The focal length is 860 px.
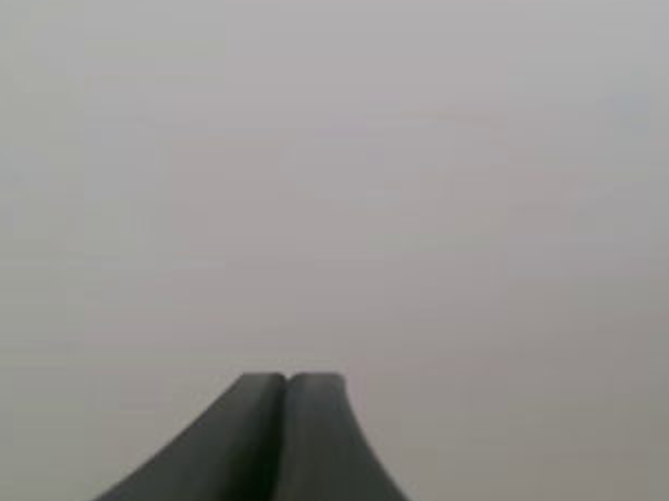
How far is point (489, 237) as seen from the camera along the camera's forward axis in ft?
1.47

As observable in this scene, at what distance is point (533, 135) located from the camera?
0.44 metres

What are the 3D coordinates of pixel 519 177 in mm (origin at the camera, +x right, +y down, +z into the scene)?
(97, -38, 442)

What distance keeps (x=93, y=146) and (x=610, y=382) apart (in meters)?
0.30

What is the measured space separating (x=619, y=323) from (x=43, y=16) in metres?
0.34

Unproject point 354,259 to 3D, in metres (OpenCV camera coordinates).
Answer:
(0.011, 0.004, 0.453)

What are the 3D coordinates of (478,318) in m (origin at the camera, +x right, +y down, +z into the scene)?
(0.076, 0.036, 0.452)

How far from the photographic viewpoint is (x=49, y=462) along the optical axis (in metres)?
0.48

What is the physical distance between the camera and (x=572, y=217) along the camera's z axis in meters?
0.44

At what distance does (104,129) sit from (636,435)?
32.5 centimetres

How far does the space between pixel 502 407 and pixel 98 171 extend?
9.72 inches

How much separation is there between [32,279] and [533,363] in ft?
0.88

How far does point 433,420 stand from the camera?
46.1 centimetres

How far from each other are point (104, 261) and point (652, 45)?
1.010 ft

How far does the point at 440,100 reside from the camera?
44.0 centimetres

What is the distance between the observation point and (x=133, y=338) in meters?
0.47

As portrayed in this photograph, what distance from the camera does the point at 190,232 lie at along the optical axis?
457mm

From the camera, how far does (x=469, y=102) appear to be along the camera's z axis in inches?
17.30
